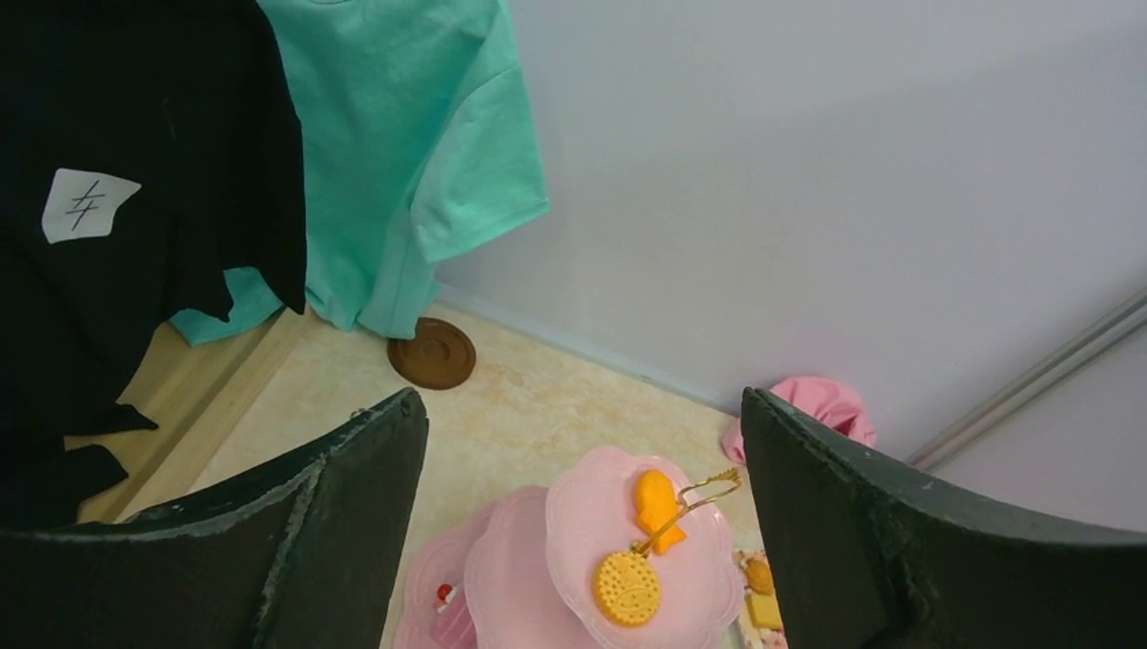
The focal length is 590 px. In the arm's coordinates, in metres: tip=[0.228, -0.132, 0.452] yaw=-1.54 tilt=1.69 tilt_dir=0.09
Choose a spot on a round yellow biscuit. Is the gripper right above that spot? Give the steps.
Round yellow biscuit: at (626, 584)
Going straight down, the gripper lands: below the image
Error right in the image ≈ 0.139 m
Error up in the image ≈ 0.072 m
Image right, in the arm's axes = (cos(yaw), sin(yaw)) = (cos(-1.54), sin(-1.54)) = (0.031, -1.000)
Image up, in the arm's axes = (-sin(yaw), cos(yaw)) = (1.000, 0.031)
Move = error right · image right + error up · image up = 0.139 · (0.031, -1.000) + 0.072 · (1.000, 0.031) = (0.076, -0.137) m
New position = tip + move = (0.228, -0.132) + (0.076, -0.137) = (0.304, -0.269) m
Length of the move = √(0.076² + (-0.137)²) = 0.157 m
Lined up (within 0.02 m)? 0.157 ≥ 0.02, so no
